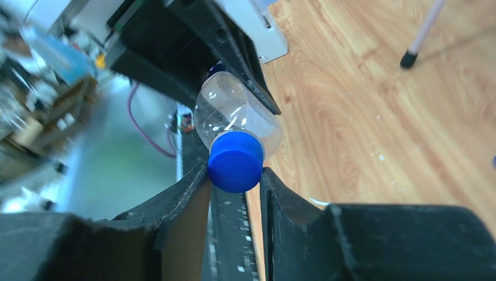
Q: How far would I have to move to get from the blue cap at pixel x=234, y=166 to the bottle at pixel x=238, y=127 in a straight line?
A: Roughly 3.1cm
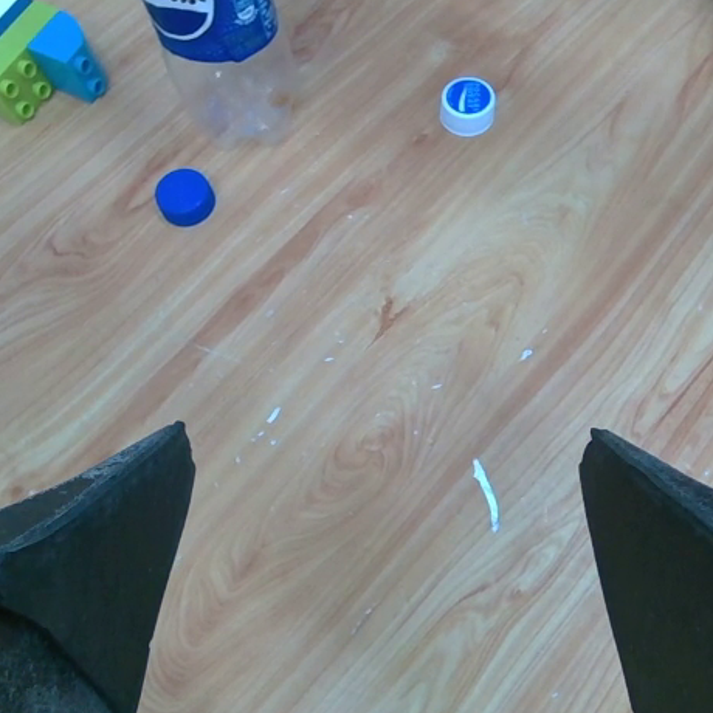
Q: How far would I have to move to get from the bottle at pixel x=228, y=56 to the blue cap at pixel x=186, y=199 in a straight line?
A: Roughly 7.7cm
